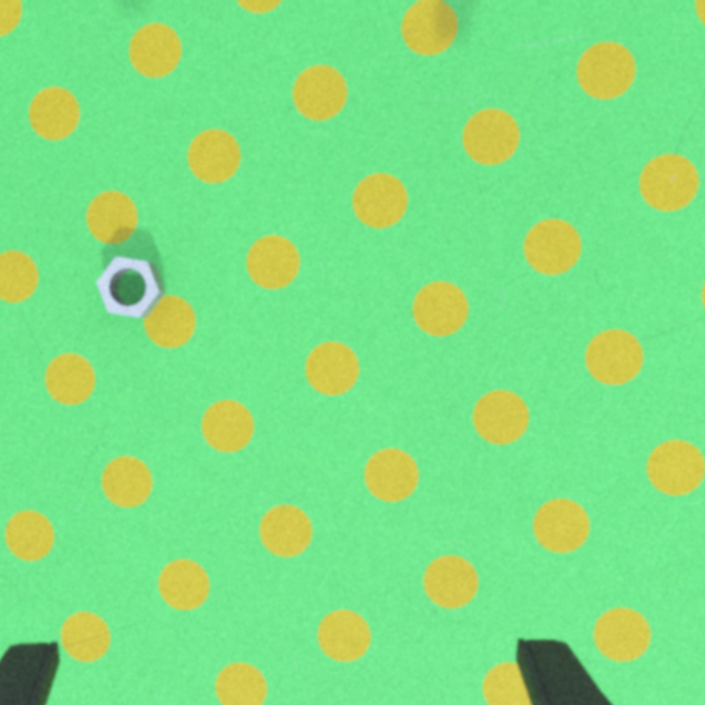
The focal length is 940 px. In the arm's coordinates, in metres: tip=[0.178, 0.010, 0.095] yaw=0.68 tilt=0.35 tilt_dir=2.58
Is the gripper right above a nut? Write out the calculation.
Nut: at (114, 278)
Spot straight below the gripper: (335, 502)
Gap right in the picture ≈ -0.063 m
Gap up in the picture ≈ 0.065 m
Picture right, in the arm's axes = (cos(yaw), sin(yaw)) = (cos(0.68), sin(0.68)) = (0.778, 0.629)
Picture up, in the arm's axes = (-sin(yaw), cos(yaw)) = (-0.629, 0.778)
Move = gap right × picture right + gap up × picture up = -0.063 × (0.778, 0.629) + 0.065 × (-0.629, 0.778) = (-0.090, 0.011) m
New position = tip + move = (0.178, 0.010) + (-0.090, 0.011) = (0.088, 0.021) m
Length of the move = √((-0.090)² + 0.011²) = 0.091 m
Lined up (within 0.02 m)? 0.091 ≥ 0.02, so no
